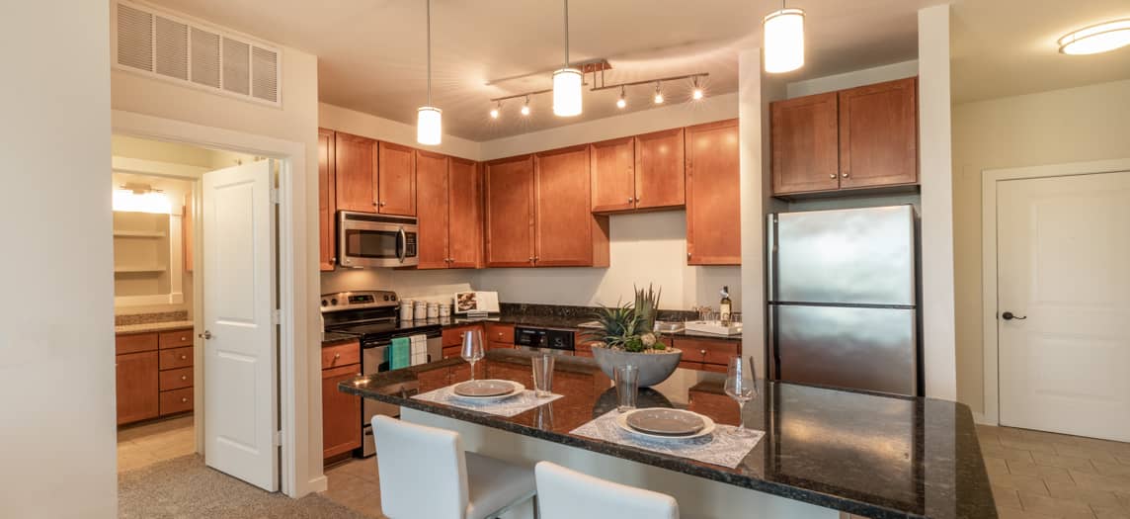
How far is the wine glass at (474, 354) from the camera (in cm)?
206.1
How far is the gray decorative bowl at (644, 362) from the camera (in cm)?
191.4
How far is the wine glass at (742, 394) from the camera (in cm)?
145.6
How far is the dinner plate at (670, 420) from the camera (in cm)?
152.3
